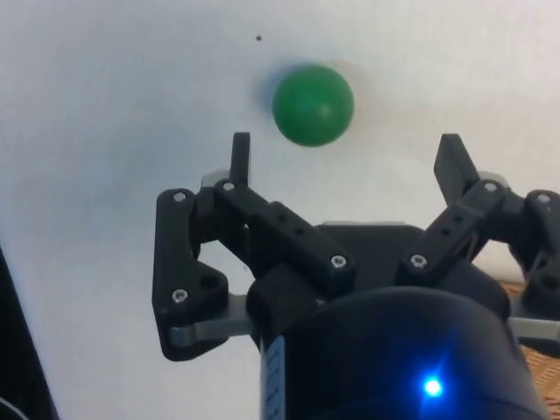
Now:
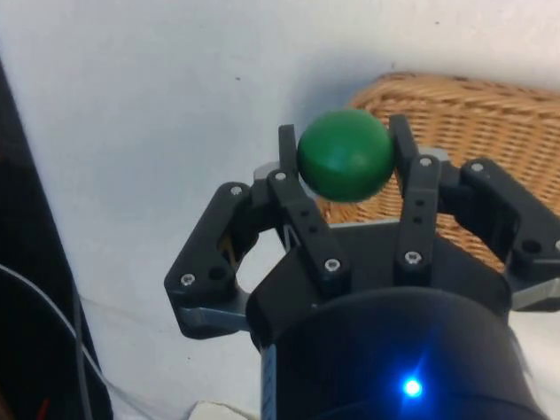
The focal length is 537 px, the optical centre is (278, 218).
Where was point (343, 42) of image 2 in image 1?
hidden
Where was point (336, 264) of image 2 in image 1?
moved
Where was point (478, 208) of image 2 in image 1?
moved
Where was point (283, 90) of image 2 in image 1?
hidden
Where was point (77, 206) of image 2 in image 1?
[69, 359]
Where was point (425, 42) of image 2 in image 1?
hidden
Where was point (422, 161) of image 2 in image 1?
moved
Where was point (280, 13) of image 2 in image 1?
hidden
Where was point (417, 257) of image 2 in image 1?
moved
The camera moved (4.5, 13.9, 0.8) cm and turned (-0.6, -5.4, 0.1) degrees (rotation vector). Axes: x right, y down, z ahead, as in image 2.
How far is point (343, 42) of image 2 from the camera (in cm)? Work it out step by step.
Match in image 1: hidden, so can't triangulate
Depth: about 38.2 cm
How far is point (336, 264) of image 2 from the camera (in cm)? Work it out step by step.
Match in image 1: it moved, so can't triangulate
Depth: about 13.4 cm
